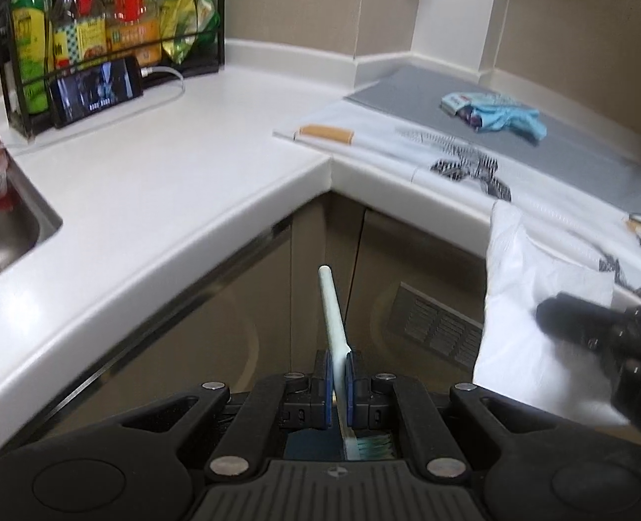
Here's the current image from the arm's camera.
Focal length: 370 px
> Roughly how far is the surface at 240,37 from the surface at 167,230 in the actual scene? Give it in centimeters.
That's roughly 55.1 cm.
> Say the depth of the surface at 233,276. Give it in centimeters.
The depth is 32.9 cm.
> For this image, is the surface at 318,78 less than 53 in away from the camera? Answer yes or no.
Yes
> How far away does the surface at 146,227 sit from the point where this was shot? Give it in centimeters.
Its depth is about 26.4 cm.
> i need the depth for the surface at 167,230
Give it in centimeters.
It's 26.4 cm away.
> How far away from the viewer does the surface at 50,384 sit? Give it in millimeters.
Roughly 190 mm from the viewpoint.
